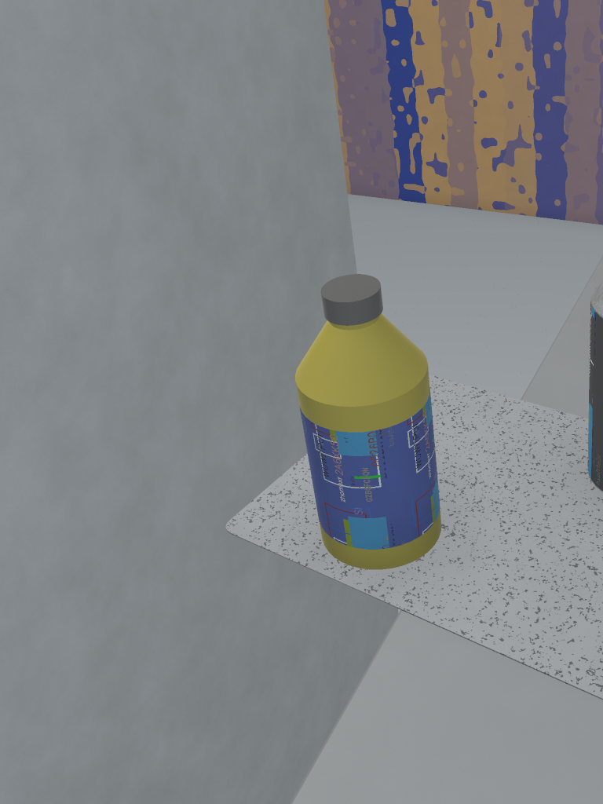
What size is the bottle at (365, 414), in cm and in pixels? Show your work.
True size: about 16.4 cm
Opposite edges: (352, 274), (380, 569)
Size in pixels = sqrt((380 - 352)^2 + (569 - 274)^2) = 296 px
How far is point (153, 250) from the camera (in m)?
0.81
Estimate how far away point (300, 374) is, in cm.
52.4
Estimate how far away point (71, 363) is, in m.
0.74
